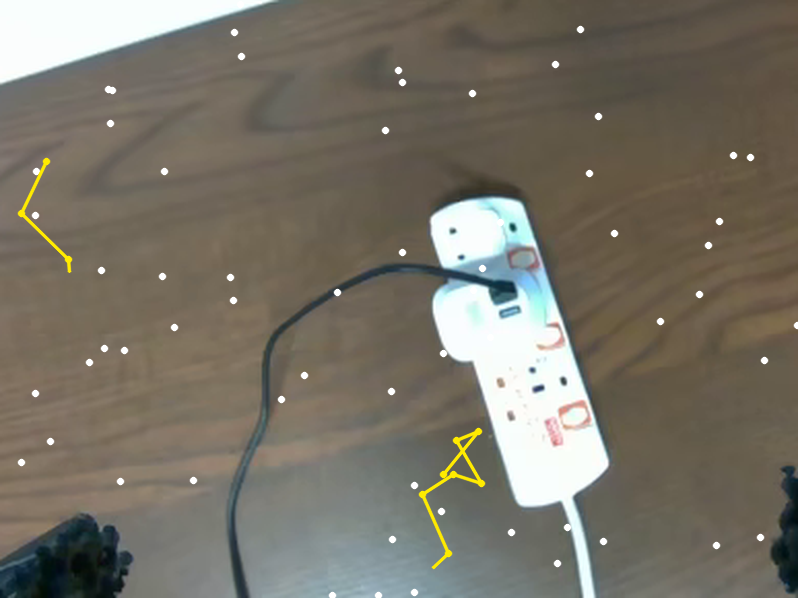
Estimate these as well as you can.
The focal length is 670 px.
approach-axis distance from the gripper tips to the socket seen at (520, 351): 12.5 inches
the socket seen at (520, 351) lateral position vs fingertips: 2.5 inches right
